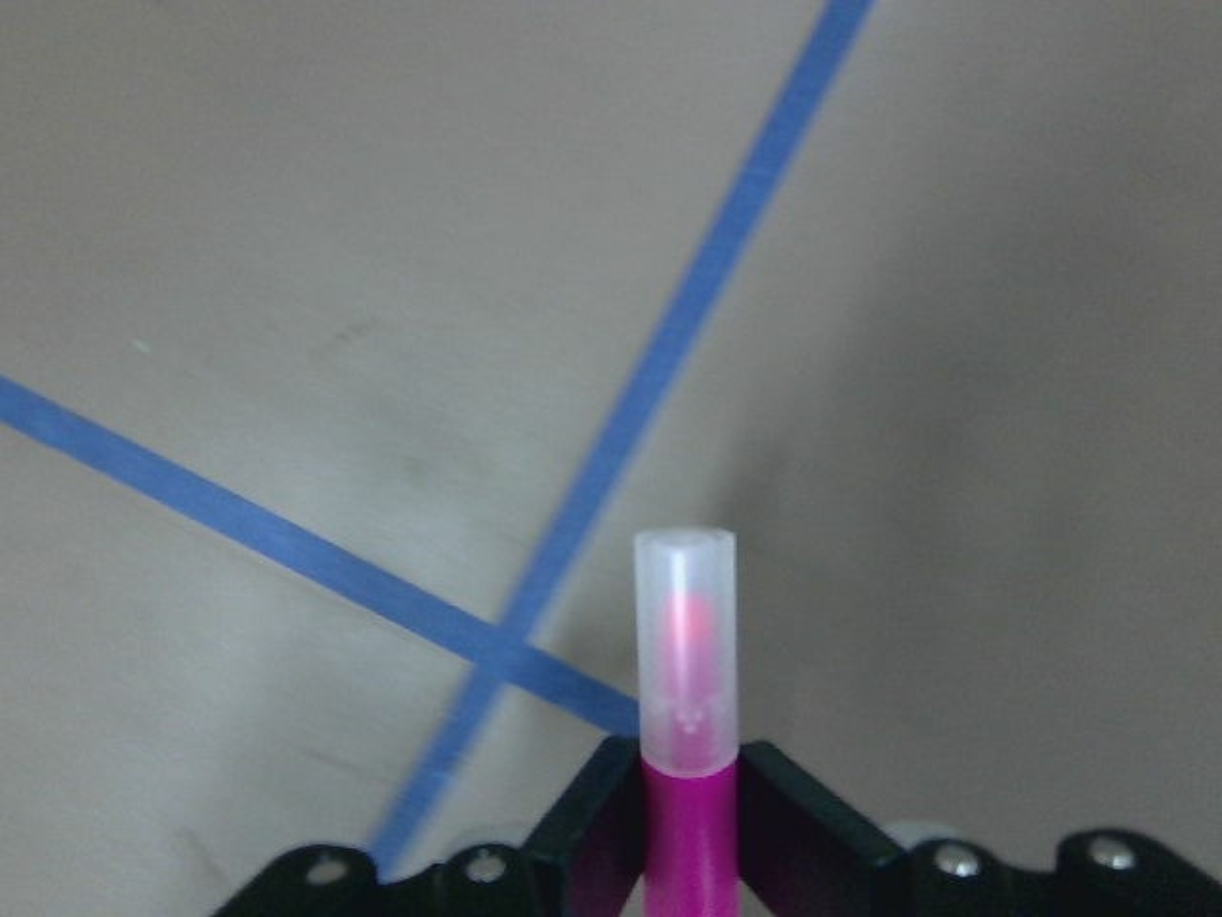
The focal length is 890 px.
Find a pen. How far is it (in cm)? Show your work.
Pixel: (684, 564)
Edge pixels: (640, 724), (735, 722)
Size in pixels = sqrt((735 - 640)^2 + (724 - 722)^2) = 95 px
True size: about 1.5 cm
Depth = focal length * true size / size in pixels = 890 * 1.5 / 95 = 14.1 cm
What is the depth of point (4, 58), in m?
0.210
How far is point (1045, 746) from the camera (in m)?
0.215
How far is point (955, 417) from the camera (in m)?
0.213
